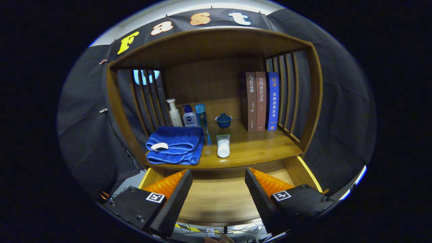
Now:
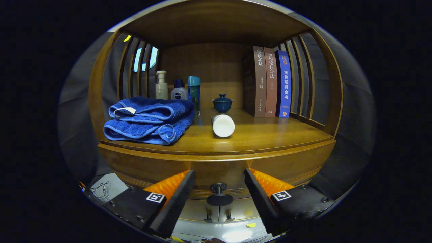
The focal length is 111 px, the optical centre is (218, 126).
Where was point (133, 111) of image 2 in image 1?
[166, 146]
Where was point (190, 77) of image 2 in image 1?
[196, 107]
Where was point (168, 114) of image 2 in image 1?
[191, 147]
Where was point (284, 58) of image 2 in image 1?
[274, 80]
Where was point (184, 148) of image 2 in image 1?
[203, 166]
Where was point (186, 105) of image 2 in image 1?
[198, 135]
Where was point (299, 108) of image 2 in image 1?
[284, 121]
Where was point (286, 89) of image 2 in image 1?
[273, 109]
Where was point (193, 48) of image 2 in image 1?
[192, 68]
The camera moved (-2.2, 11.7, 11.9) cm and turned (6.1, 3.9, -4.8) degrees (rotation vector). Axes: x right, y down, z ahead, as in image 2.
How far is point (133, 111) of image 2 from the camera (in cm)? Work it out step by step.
Same point in image 1: (166, 146)
Lens distortion: too large to triangulate
Estimated depth ≈ 16.2 cm
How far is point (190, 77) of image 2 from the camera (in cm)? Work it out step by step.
Same point in image 1: (196, 107)
Lens distortion: too large to triangulate
Estimated depth ≈ 29.5 cm
